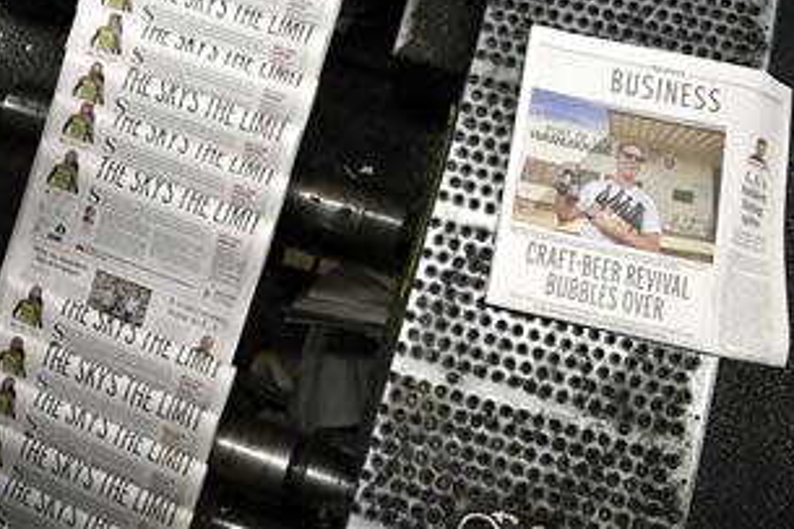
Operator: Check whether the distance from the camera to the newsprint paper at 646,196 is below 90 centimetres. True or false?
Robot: False
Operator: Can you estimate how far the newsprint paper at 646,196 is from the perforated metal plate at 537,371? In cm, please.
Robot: 19.8 centimetres
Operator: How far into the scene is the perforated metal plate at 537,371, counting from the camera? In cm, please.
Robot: 157.4 centimetres
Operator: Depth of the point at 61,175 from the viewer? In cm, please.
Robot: 183.2 centimetres
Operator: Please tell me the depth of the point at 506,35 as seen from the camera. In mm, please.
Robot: 1648 millimetres
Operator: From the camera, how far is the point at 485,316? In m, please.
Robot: 1.587 metres
